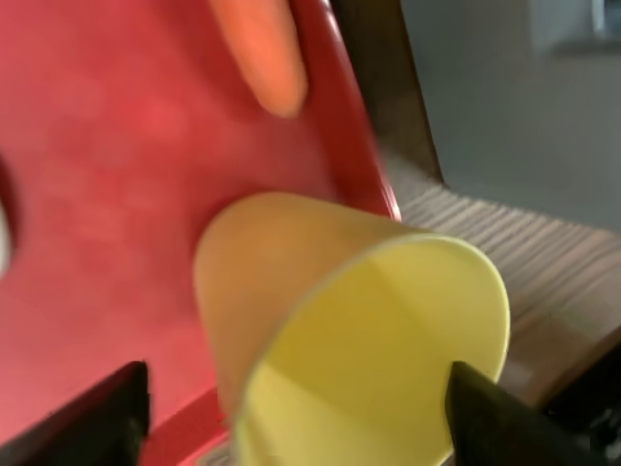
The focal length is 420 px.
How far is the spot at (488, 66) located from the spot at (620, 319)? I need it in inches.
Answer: 10.7 inches
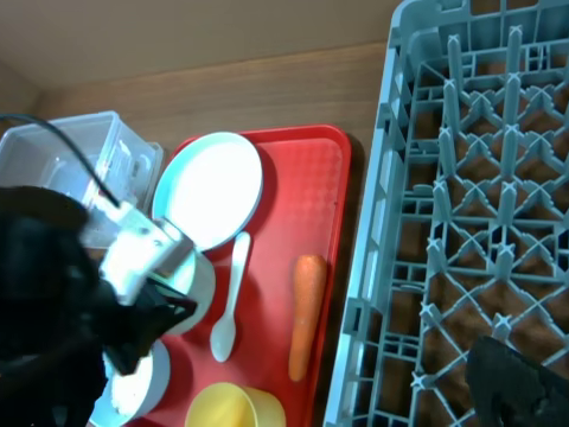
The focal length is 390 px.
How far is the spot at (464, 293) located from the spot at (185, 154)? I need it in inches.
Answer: 16.6 inches
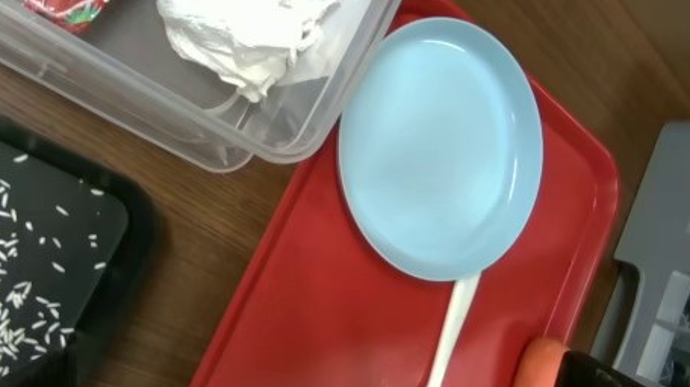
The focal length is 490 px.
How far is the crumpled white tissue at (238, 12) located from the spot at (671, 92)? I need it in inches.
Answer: 19.0 inches
